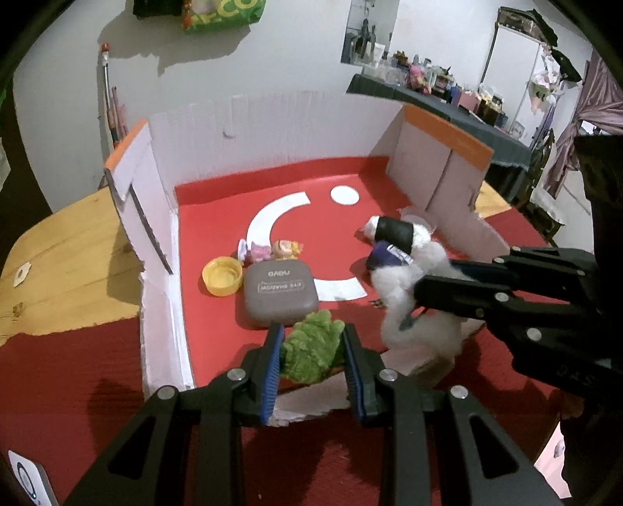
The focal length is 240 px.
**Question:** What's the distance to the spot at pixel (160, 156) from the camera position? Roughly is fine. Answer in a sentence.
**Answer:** In camera coordinates, the spot at pixel (160, 156) has a depth of 0.17 m.

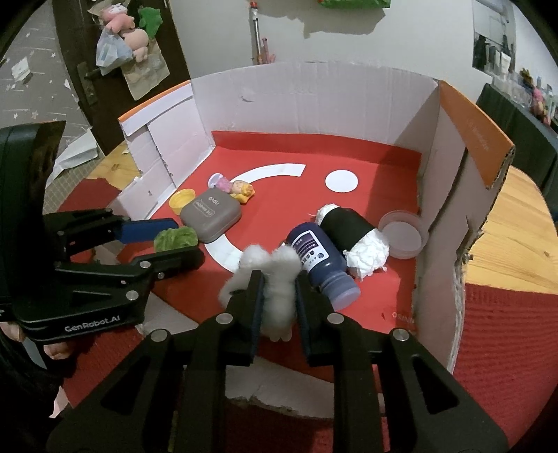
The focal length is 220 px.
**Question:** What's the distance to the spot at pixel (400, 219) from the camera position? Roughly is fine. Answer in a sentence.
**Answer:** In camera coordinates, the spot at pixel (400, 219) has a depth of 0.16 m.

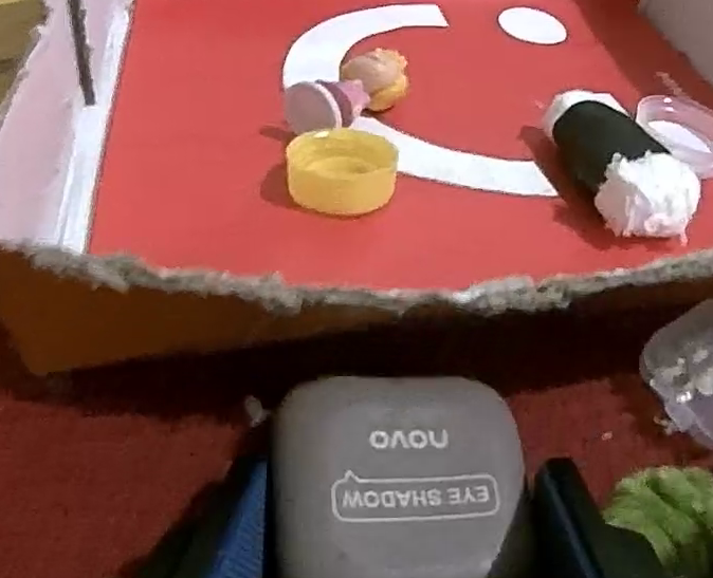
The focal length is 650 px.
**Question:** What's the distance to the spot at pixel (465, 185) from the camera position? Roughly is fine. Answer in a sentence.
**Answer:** In camera coordinates, the spot at pixel (465, 185) has a depth of 0.19 m.

